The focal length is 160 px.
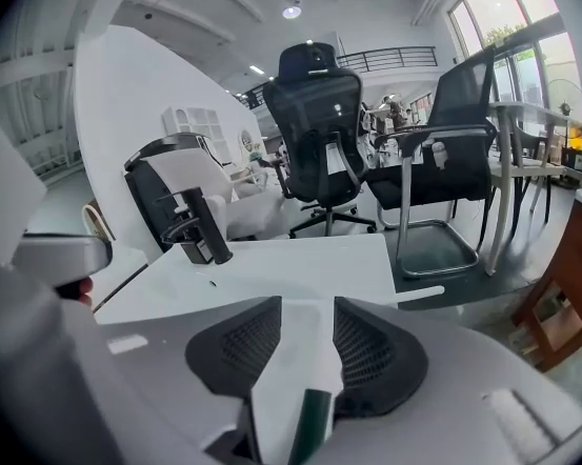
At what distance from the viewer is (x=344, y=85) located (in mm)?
538

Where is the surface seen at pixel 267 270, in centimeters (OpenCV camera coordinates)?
(-4.2, 6.9, 28.3)

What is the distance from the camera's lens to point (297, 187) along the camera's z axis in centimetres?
84.9

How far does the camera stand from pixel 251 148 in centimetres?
351.8

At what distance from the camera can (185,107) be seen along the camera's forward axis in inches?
70.35

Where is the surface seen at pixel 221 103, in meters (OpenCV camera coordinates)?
(-1.509, -2.634, 2.581)

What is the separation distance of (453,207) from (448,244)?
0.297 metres

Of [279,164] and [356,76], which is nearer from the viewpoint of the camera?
[356,76]

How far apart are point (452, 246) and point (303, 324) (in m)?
0.993

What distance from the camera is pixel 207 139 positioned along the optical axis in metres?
1.129

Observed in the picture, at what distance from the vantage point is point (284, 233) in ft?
4.199

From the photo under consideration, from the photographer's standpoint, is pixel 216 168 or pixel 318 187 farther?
pixel 216 168

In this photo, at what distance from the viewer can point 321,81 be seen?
52.5 cm

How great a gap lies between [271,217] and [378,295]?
63.6 cm

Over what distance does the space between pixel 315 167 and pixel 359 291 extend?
0.725m

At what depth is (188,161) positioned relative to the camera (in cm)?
81.8

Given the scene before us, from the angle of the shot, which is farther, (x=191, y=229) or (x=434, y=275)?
(x=434, y=275)

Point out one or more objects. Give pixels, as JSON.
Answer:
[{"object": "handle", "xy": [310, 426]}]
